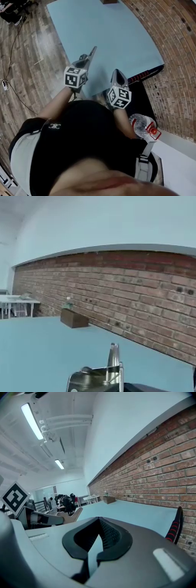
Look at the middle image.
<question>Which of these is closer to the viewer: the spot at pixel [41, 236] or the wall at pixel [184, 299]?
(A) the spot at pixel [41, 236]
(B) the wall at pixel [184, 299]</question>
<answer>B</answer>
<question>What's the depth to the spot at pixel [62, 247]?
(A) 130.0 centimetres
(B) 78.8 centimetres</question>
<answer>A</answer>
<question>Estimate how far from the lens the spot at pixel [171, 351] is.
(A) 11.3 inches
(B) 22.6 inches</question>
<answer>B</answer>
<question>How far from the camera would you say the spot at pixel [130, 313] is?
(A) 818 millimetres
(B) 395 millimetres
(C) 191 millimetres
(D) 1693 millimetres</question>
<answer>A</answer>
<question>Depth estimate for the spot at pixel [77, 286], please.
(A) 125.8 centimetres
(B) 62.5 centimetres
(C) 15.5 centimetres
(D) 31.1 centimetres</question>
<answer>A</answer>
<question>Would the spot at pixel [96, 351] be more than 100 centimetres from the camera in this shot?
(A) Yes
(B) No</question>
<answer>B</answer>
